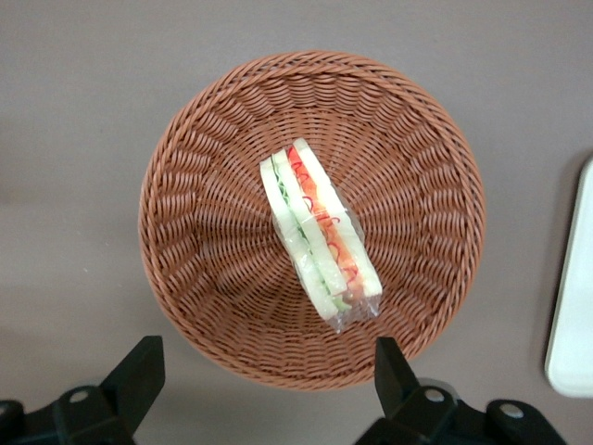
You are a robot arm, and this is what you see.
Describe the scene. A round, reddish-brown woven basket sits on a plain grey surface with a clear-wrapped sandwich inside it. Two black gripper fingers reach in from the bottom edge. Part of a white object with rounded corners shows at the right edge.
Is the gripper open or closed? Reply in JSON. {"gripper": "open"}
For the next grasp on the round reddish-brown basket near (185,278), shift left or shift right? left
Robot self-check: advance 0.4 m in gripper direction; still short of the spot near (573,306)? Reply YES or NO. NO.
